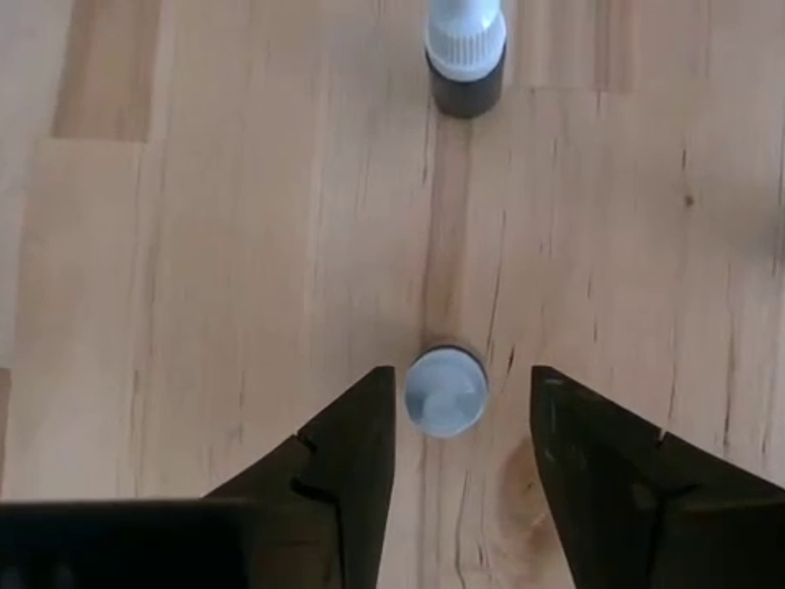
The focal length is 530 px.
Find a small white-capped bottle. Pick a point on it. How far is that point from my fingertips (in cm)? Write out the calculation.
Where the fingertips would meet: pixel (464, 386), depth: about 10.9 cm
Small white-capped bottle: pixel (444, 393), depth: about 10.1 cm
Forward = object depth - fingertip depth = 10.1 - 10.9 = -0.8 cm
Right of the fingertips: about -0.5 cm
Down from the fingertips: about 0.0 cm
Straight-line distance = sqrt(forward^2 + right^2 + down^2) = sqrt((-0.8)^2 + (-0.5)^2 + 0.0^2) = 0.9 cm
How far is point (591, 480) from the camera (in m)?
0.075
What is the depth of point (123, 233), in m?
0.153
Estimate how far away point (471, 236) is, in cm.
14.2
